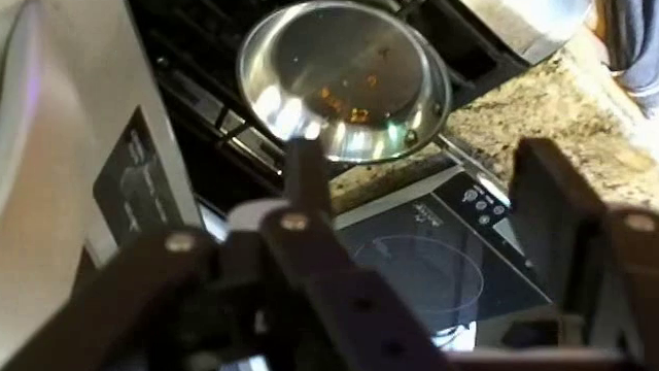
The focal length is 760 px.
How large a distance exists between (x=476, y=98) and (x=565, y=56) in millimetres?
122

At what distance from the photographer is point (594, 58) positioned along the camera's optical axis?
102.3 centimetres

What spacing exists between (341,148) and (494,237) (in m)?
0.292

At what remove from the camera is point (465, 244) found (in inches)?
45.07

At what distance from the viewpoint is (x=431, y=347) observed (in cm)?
9.2

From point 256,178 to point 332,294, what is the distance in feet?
3.615

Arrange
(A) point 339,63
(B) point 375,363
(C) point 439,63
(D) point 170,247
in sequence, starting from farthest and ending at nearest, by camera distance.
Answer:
(A) point 339,63 > (C) point 439,63 > (D) point 170,247 > (B) point 375,363

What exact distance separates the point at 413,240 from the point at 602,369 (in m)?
1.068

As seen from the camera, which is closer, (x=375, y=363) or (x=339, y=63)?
(x=375, y=363)

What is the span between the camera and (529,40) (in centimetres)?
89.9

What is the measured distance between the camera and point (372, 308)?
98 mm

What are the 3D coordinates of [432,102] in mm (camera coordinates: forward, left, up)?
(934, -127, 103)

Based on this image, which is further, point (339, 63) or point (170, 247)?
point (339, 63)

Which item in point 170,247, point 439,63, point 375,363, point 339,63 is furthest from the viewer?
point 339,63

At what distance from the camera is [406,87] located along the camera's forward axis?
37.66 inches

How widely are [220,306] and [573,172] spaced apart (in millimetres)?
78

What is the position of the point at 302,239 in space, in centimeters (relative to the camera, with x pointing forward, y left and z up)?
(12.3, 0.5, -0.9)

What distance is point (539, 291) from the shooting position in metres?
1.190

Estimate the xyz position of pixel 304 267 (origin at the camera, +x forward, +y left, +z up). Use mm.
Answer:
(113, 4, -12)

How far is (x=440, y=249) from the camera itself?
45.98 inches

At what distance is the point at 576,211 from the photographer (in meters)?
0.138
